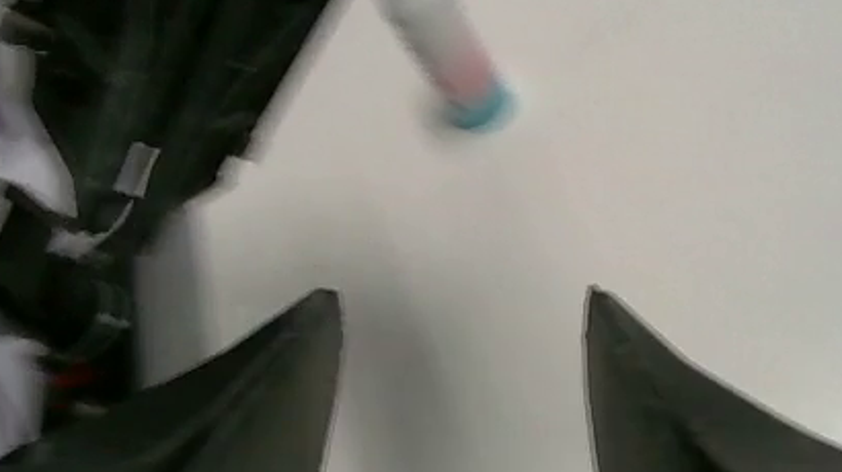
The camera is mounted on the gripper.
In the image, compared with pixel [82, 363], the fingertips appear higher.
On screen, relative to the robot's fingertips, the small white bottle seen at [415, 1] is higher.
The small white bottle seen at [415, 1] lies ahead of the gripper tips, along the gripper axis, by 0.342 m.
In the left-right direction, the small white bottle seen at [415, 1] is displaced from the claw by 0.046 m to the left.
